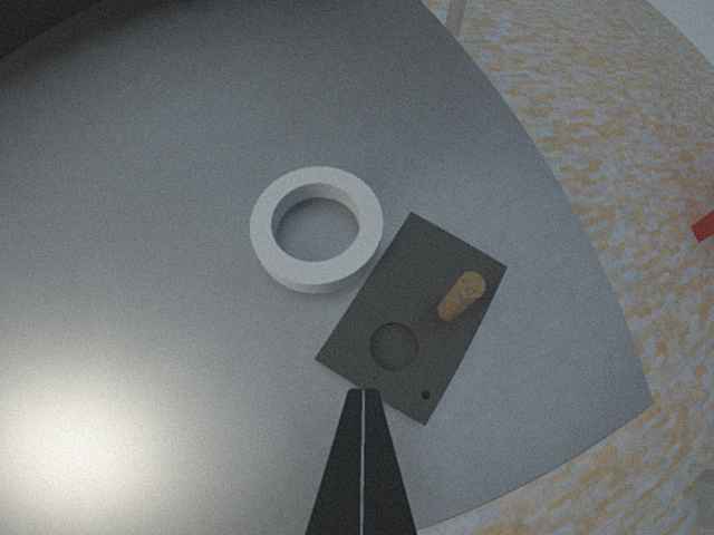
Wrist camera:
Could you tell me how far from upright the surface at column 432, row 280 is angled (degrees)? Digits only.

90

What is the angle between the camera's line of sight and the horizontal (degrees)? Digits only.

69

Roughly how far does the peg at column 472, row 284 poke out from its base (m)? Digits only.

0.06

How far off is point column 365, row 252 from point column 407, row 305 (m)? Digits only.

0.06

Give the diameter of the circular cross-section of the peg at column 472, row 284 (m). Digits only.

0.02

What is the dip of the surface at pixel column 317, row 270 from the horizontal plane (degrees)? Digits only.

0

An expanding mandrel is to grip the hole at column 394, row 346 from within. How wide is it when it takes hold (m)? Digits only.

0.04

